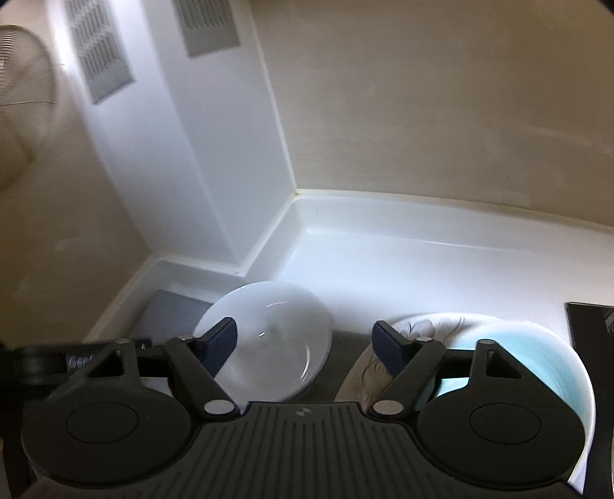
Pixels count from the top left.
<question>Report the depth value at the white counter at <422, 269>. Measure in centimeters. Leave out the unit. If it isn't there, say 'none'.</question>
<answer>31.8</answer>
